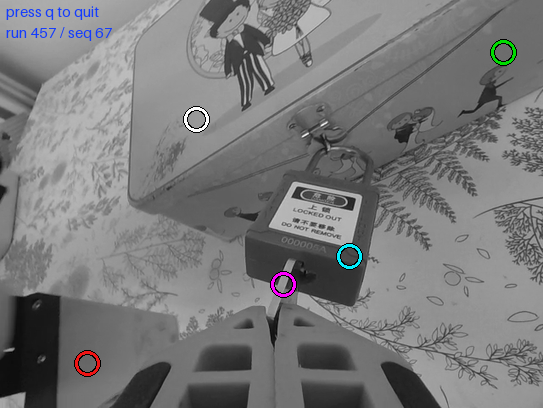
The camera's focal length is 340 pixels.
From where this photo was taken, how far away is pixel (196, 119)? Roughly 196 mm
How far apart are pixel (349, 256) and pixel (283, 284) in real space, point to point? Roughly 21 mm
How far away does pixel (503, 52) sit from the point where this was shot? Roughly 152 mm
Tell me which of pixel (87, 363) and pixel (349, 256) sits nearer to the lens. Pixel (349, 256)
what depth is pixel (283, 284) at Roughly 95 mm
